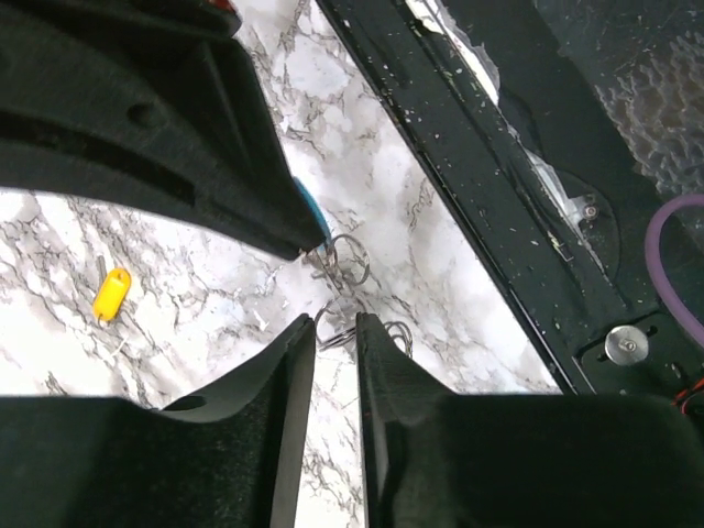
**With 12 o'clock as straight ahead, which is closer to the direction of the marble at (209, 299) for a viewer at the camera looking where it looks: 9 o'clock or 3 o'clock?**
9 o'clock

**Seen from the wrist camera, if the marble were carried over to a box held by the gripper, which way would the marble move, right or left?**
right

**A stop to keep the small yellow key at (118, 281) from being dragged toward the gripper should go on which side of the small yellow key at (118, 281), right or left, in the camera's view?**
right

